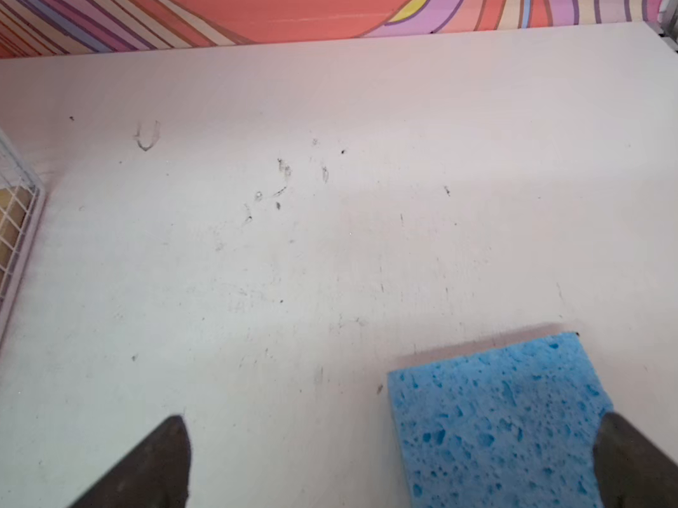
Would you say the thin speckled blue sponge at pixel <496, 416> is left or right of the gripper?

right

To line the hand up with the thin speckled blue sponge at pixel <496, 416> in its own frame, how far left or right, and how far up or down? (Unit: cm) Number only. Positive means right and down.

(4.0, 4.4)

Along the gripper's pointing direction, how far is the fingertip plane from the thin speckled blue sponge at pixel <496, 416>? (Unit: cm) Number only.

3.8

